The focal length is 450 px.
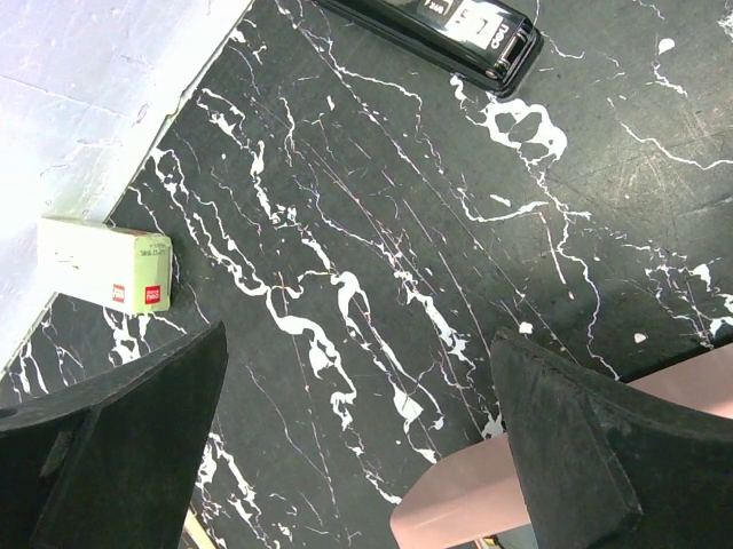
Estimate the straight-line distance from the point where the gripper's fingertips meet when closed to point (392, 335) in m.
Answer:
0.109

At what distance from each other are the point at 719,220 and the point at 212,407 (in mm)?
210

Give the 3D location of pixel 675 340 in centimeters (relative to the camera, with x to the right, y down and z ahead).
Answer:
(13.9, 2.8, 19.5)

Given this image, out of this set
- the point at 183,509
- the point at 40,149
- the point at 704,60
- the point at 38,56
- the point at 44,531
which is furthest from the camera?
the point at 40,149

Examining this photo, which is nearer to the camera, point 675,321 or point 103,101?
point 675,321

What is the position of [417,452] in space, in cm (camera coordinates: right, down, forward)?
(3.4, 10.0, 25.5)

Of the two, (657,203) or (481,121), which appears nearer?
(657,203)

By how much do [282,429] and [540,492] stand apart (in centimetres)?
22.0

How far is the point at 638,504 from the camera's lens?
0.068 meters

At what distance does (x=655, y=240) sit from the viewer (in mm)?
195

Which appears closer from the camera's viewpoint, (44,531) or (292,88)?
(44,531)

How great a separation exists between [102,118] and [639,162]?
1.076ft

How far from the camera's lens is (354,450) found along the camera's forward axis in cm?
27.3

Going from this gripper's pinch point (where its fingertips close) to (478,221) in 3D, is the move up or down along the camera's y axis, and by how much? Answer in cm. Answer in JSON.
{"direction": "up", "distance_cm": 4.8}

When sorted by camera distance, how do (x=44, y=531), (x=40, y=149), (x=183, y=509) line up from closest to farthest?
(x=44, y=531)
(x=183, y=509)
(x=40, y=149)

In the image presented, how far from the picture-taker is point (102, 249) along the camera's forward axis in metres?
0.313

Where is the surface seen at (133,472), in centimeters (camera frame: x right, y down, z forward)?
(-4.6, 4.0, 9.0)

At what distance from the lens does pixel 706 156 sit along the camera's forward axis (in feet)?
0.607

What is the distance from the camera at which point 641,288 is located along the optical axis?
7.83 inches

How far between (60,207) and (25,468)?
0.351 m

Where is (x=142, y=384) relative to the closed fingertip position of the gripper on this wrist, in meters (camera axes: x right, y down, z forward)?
(-0.043, 0.004, -0.056)

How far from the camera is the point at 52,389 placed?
0.419 meters

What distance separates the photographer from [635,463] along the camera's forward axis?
69 mm

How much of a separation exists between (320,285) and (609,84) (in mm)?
180

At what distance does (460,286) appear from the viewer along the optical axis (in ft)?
0.774

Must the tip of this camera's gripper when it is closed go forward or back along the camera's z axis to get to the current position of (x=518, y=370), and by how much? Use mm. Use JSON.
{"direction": "back", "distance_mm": 29}

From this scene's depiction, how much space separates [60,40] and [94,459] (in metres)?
0.270
